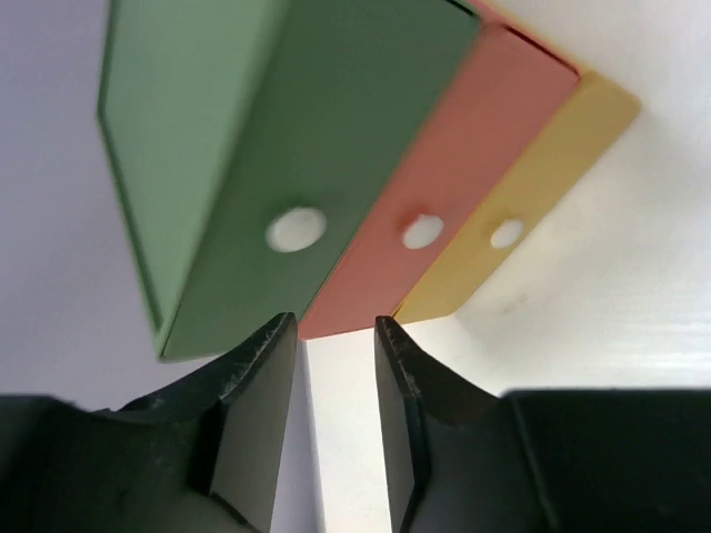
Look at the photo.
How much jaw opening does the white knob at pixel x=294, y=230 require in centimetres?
2.5

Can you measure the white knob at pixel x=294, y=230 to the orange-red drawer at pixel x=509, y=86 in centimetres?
10.1

